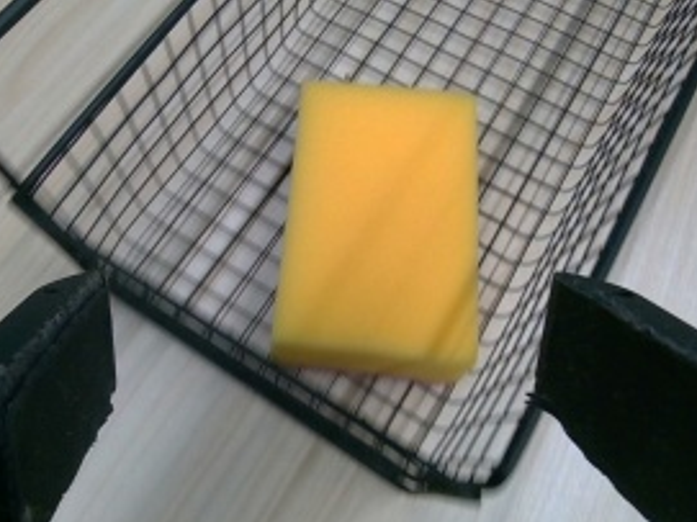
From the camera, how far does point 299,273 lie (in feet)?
0.639

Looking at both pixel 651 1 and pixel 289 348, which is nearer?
pixel 289 348

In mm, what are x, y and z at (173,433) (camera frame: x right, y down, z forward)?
(-65, 64, 201)

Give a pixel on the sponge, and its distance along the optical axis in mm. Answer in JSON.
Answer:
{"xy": [384, 227], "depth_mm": 204}

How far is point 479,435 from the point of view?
214 millimetres

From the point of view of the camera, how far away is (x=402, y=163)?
0.214 metres

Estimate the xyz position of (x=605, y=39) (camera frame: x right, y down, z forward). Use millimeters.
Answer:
(122, -106, 285)

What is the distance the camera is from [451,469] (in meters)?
0.208

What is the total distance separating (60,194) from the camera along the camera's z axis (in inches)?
8.97

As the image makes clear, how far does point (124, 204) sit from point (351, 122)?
101 millimetres

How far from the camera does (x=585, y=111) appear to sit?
0.270 meters

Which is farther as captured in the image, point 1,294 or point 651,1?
point 651,1

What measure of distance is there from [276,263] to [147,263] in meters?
0.053

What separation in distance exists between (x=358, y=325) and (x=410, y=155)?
0.069 metres

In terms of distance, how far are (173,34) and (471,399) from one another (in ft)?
0.698

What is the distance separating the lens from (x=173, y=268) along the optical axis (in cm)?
22.1

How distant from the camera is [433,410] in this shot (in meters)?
0.214

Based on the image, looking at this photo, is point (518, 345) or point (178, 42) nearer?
point (518, 345)
